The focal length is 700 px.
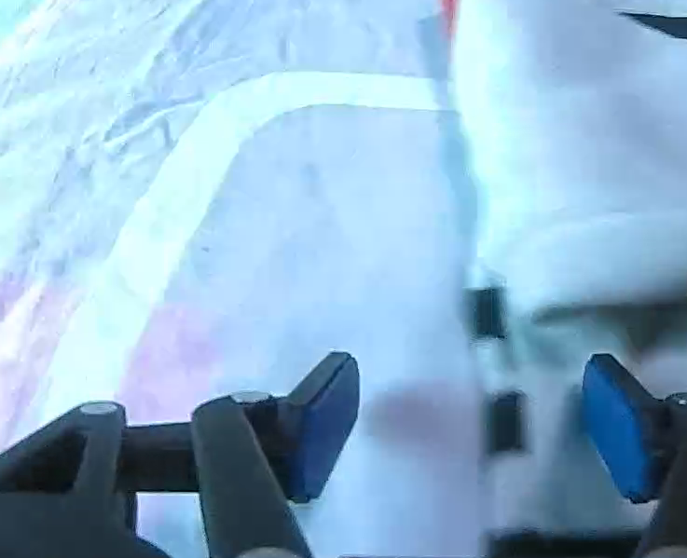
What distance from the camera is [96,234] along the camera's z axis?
22.8 cm

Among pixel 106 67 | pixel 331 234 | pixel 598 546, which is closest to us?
pixel 598 546

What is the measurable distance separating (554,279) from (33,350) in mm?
153

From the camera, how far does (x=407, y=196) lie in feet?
0.766

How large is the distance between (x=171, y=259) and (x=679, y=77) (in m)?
0.201

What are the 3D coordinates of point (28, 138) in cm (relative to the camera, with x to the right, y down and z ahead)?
(-12.7, -5.1, 25.3)

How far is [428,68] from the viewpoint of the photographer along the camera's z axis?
11.09 inches

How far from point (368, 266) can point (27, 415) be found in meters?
0.113

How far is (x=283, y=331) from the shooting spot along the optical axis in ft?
0.657

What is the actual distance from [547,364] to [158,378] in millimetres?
107

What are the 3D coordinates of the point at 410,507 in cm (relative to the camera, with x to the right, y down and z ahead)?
(1.4, 5.5, 16.1)

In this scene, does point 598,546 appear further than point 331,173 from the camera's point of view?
No

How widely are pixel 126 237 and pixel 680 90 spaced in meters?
0.211

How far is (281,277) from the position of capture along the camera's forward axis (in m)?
0.215

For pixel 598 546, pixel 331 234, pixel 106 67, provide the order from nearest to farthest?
pixel 598 546, pixel 331 234, pixel 106 67

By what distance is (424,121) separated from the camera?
25.9cm

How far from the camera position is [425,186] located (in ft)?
0.773

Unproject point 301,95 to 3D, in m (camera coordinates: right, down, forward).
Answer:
(-0.018, -0.073, 0.275)

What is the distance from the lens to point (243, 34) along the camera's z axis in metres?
0.304

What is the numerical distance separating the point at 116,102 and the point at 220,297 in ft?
0.371

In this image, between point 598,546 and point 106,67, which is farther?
point 106,67

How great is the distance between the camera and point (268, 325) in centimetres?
20.2
